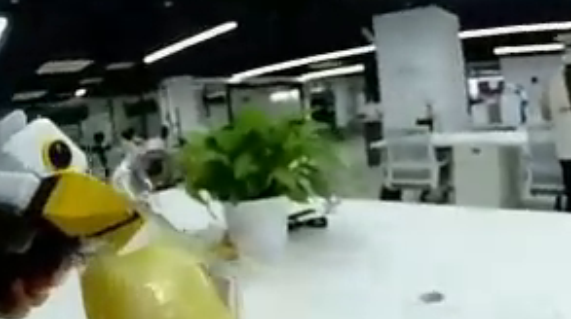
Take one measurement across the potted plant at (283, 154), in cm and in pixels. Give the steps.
Actual size ≈ 27.8 cm
Opposite edges: (225, 203), (319, 125)
Size in pixels = √((319 - 225)² + (203 - 125)²) = 122 px
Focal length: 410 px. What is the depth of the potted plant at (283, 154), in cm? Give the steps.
Distance from the camera = focal length · actual size / size in pixels = 410 · 27.8 / 122 = 93.4 cm
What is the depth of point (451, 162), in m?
3.156
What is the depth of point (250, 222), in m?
0.872
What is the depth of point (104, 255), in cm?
17.5
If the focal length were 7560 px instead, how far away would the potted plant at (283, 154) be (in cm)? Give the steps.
Distance from the camera = focal length · actual size / size in pixels = 7560 · 27.8 / 122 = 1722.7 cm
